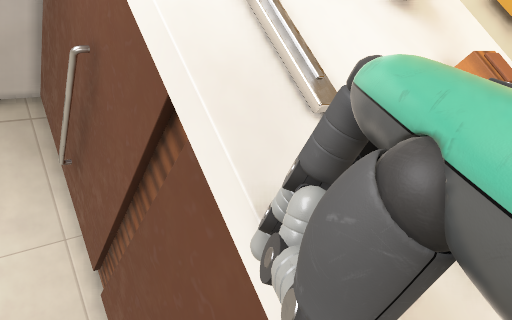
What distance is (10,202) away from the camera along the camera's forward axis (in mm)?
991

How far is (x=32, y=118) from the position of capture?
44.76 inches

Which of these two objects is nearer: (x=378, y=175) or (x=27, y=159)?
(x=378, y=175)

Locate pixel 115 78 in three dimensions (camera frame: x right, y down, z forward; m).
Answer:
(-0.209, -0.121, 0.558)

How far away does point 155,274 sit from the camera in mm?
566

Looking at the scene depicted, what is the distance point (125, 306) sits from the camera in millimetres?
742

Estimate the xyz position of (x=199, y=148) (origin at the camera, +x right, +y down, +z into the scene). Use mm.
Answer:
(-42, -9, 279)

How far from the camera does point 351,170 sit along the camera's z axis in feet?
0.344

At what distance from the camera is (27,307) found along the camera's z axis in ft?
2.921

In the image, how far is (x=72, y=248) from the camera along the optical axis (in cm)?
100.1

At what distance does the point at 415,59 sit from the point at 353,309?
82 millimetres

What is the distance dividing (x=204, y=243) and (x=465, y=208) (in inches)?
14.28

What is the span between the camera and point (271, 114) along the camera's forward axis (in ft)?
0.951

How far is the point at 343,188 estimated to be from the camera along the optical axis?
10.3cm

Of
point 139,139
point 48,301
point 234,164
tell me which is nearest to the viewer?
point 234,164

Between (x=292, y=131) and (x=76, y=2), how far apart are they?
557mm

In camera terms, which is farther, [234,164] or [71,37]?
[71,37]

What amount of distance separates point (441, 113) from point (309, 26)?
1.045ft

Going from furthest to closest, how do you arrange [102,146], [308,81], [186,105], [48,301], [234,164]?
[48,301] > [102,146] > [308,81] > [186,105] > [234,164]

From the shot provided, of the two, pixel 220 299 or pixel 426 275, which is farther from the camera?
pixel 220 299

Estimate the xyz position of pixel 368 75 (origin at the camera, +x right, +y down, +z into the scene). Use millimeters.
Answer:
(41, -31, 136)

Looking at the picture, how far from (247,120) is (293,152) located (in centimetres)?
4.2

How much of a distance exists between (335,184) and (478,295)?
254 millimetres
